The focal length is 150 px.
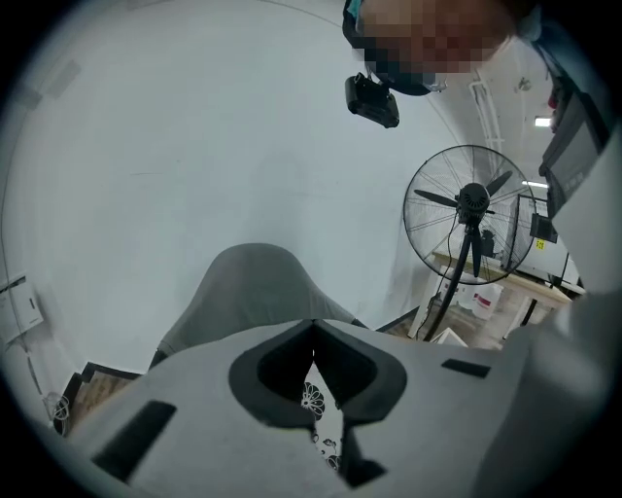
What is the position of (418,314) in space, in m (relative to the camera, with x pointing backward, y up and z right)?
(-1.199, -0.658, 1.051)

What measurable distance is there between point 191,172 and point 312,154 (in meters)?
0.43

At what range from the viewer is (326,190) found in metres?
0.58

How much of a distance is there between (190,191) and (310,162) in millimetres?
434

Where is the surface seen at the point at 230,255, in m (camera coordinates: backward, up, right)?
(-0.391, -0.020, -0.234)

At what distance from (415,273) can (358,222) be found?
0.90m

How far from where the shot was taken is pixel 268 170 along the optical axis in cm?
46.5

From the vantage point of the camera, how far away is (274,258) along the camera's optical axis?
1.498ft

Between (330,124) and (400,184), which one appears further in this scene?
(400,184)

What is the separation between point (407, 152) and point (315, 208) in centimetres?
83.3

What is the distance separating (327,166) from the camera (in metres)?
0.56

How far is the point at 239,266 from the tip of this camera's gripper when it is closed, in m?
0.35

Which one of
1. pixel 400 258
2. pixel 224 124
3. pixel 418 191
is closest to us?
pixel 224 124

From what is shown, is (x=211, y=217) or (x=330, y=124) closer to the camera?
(x=211, y=217)

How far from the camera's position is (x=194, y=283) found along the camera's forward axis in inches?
16.53

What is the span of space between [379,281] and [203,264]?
937mm

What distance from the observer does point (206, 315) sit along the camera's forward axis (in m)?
0.30

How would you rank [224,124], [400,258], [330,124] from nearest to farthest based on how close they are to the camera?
[224,124], [330,124], [400,258]

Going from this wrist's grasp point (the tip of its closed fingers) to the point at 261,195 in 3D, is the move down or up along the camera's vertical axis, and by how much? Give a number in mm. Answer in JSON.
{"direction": "up", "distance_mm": 237}

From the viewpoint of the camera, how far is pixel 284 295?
0.44m

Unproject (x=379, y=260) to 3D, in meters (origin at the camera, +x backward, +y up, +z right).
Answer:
(-0.839, -0.072, 0.405)

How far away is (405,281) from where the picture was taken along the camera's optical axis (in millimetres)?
1076

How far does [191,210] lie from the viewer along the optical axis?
1.248 feet

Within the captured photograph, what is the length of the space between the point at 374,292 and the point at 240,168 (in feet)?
3.16

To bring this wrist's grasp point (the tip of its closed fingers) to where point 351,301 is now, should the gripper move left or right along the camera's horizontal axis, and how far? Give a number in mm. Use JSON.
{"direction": "right", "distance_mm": 215}

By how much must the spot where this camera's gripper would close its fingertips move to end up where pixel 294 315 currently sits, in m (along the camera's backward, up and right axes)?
(-0.333, -0.162, -0.063)

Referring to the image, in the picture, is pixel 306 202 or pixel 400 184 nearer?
pixel 306 202
